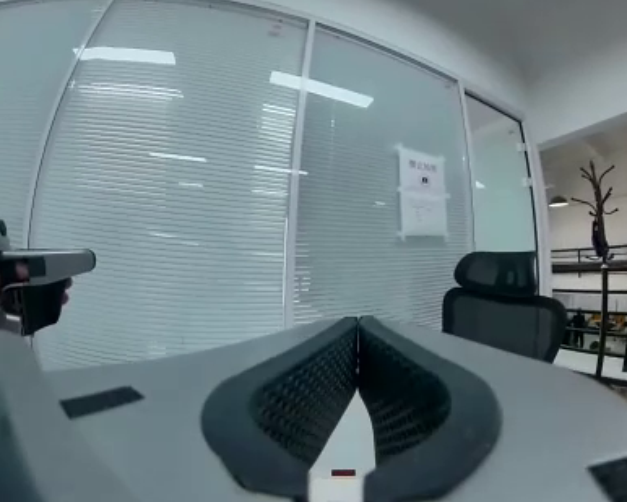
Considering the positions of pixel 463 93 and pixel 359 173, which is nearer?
pixel 359 173

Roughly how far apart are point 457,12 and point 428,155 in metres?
1.594

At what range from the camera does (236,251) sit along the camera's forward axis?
3.070ft

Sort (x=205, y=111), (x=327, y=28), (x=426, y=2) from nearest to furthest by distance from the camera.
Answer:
(x=205, y=111)
(x=327, y=28)
(x=426, y=2)

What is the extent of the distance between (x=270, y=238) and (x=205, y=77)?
2.449 feet

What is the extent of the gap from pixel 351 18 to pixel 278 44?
517 millimetres

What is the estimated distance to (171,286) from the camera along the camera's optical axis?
877 millimetres

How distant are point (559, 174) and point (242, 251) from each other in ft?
16.813

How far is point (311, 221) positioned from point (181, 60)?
920mm

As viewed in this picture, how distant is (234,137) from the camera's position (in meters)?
0.922

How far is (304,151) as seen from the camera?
0.986 meters

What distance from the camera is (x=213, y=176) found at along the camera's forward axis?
91.0cm

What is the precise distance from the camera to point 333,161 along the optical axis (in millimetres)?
1020

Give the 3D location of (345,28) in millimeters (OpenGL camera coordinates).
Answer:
(121, 1181, -982)

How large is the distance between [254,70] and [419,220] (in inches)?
41.72

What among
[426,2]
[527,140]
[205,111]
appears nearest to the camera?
[205,111]

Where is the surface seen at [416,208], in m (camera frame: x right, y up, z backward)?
(0.502, 0.198, -1.118)

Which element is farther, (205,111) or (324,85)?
(324,85)

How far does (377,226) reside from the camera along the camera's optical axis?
1077mm

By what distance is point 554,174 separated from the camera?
2969 millimetres

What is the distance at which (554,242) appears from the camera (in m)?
3.243

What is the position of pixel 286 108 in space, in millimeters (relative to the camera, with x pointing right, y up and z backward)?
(-137, 612, -965)
